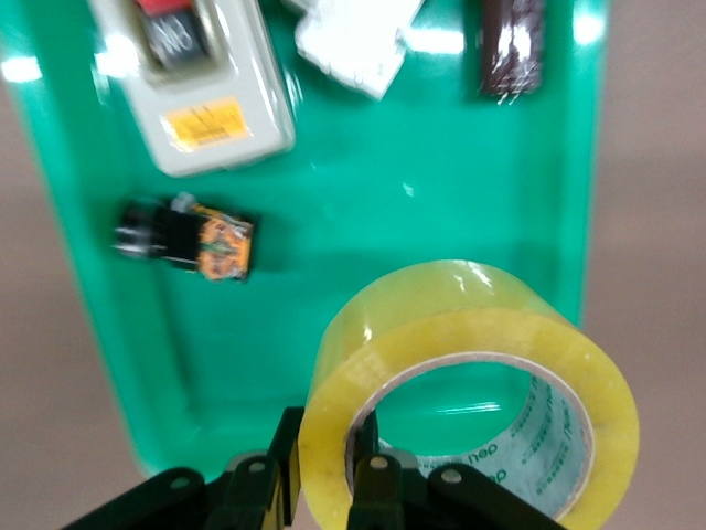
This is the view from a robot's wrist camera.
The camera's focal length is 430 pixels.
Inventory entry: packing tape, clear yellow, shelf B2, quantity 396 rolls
Input: Which is closer: the green tray located at 364,199, the tape located at 441,315?
Output: tape
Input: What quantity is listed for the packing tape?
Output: The listed quantity is 396 rolls.
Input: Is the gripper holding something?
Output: Yes, the gripper is holding a roll of tape.
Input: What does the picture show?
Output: A black gripper holds a roll of yellowish tape over a green tray containing a pale box with a red-and-black switch, a small black part with a copper coil, a white item and a dark brown wrapped item.
Input: Distance, the tape located at 441,315 to the green tray located at 364,199? Use m. Digits only.
Output: 0.125
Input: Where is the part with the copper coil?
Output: In the green tray
